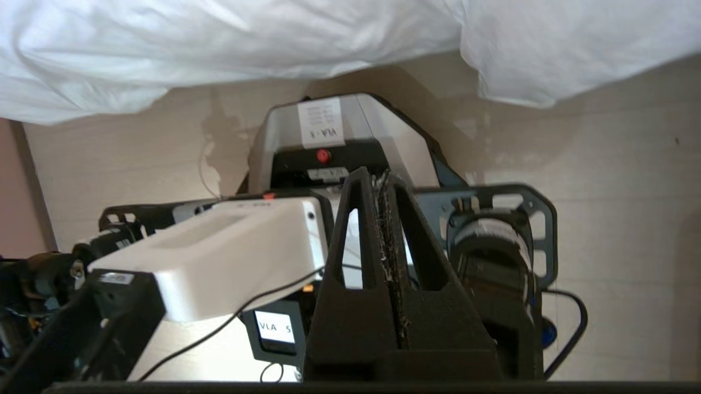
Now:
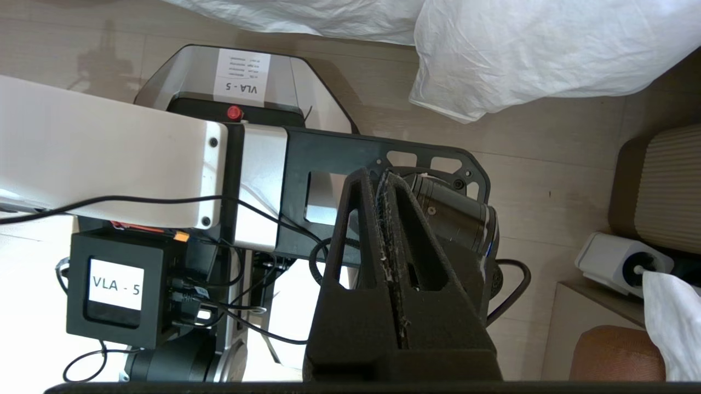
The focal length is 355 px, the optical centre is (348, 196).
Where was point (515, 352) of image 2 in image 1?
[661, 314]
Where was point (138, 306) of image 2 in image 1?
[292, 340]
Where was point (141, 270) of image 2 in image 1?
[287, 316]
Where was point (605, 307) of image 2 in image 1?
out of view
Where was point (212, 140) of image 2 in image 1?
[310, 214]
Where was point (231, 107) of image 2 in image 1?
[319, 151]
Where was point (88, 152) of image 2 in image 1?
[237, 275]
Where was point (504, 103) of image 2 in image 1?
[573, 92]
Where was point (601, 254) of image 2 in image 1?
out of view
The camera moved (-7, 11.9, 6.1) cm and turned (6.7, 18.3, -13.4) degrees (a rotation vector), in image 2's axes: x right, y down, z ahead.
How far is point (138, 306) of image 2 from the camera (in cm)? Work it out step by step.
Match in image 1: (292, 340)
Lens distortion: small
With the camera's turn undone = (292, 340) rotated by (-6.7, -18.3, 13.4) degrees = (112, 379)
Shift in y = 379 - 306 = 73 px
Pixels from centre = 379 - 196 = 183 px
Depth = (focal length * move down - pixels from centre * move ahead) / shift = (355 * 11.9 - 183 * 6.1) / 73 = (4224.5 - 1116.3) / 73 = 3108.2 / 73 = 42.6 cm
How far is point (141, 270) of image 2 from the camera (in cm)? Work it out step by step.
Match in image 1: (287, 316)
Lens distortion: small
With the camera's turn undone = (287, 316) rotated by (-6.7, -18.3, 13.4) degrees = (115, 348)
Shift in y = 348 - 270 = 78 px
Pixels from centre = 348 - 196 = 152 px
Depth = (focal length * move down - pixels from centre * move ahead) / shift = (355 * 11.9 - 152 * 6.1) / 78 = (4224.5 - 927.2) / 78 = 3297.3 / 78 = 42.3 cm
